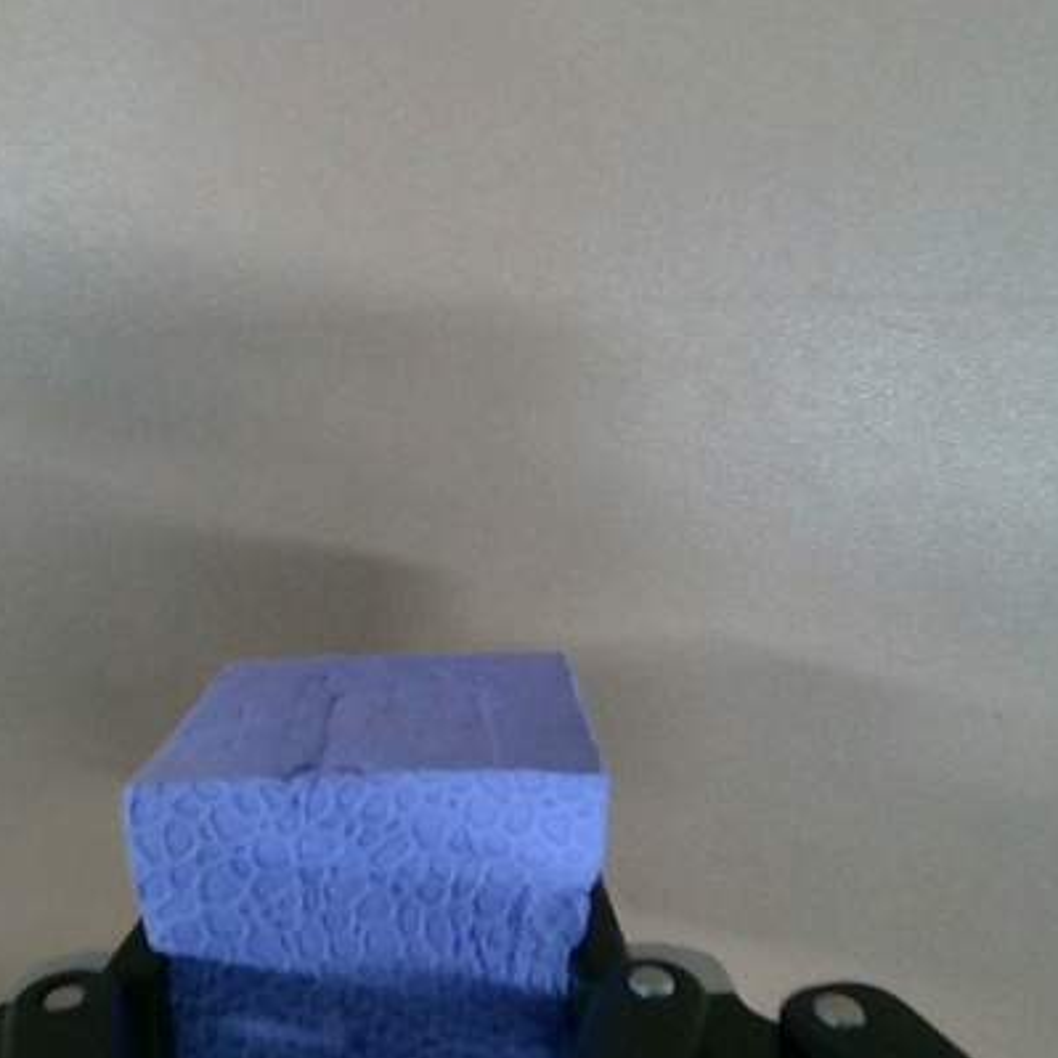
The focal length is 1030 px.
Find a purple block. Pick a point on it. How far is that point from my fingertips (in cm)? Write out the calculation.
Where the fingertips would meet: at (389, 884), depth ~ 16.4 cm
Purple block: at (353, 818), depth ~ 11.6 cm
Forward = object depth - fingertip depth = 11.6 - 16.4 = -4.8 cm
Right of the fingertips ~ -0.1 cm
Down from the fingertips ~ -2.5 cm
Distance = sqrt(forward**2 + right**2 + down**2) = sqrt((-4.8)**2 + (-0.1)**2 + (-2.5)**2) = 5.4 cm
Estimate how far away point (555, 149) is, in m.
0.229
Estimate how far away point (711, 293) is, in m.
0.231
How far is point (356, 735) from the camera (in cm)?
12.8
